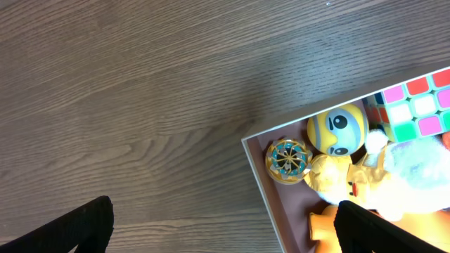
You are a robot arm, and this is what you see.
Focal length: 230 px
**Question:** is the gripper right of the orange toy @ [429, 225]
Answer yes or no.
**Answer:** No.

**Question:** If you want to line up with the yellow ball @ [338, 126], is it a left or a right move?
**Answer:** I'm going with right.

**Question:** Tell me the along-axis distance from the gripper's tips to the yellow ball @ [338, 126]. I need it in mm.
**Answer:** Roughly 125 mm ahead of the tips.

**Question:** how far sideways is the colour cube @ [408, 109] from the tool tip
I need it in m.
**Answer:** Best guess: 0.163 m right.

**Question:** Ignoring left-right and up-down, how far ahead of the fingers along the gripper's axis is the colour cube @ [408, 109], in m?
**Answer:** Estimated 0.117 m.

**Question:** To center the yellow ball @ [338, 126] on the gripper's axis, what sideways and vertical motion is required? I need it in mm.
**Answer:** Go 108 mm right and 23 mm down.

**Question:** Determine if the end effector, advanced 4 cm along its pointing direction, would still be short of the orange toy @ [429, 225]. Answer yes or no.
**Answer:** Yes.

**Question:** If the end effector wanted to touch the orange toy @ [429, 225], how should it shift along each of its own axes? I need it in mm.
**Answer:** Move 191 mm right, 104 mm down and 79 mm forward.

